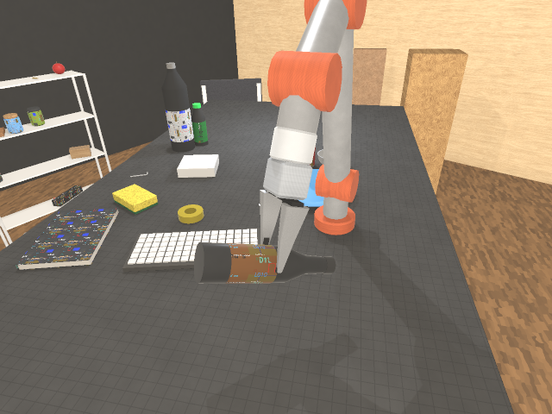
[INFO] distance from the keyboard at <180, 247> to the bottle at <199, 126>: 69.2 cm
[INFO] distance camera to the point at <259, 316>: 67.4 cm
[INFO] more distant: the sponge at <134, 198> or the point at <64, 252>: the sponge at <134, 198>
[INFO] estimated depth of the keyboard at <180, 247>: 83.3 cm
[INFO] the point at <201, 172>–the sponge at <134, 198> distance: 24.3 cm
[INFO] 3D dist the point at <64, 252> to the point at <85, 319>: 22.6 cm
